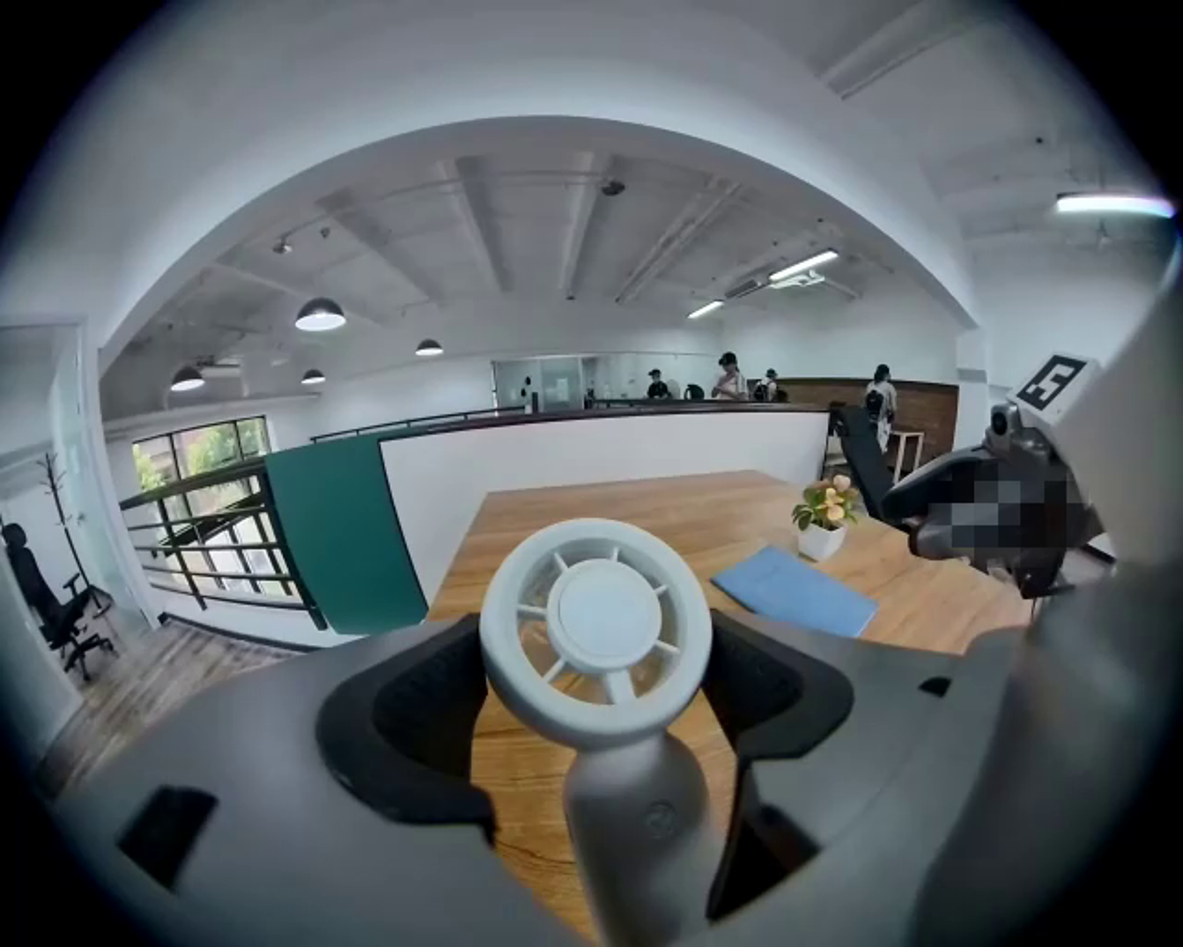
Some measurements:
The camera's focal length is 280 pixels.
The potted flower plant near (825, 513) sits 0.40m from the camera.
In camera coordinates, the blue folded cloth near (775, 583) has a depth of 0.37m.
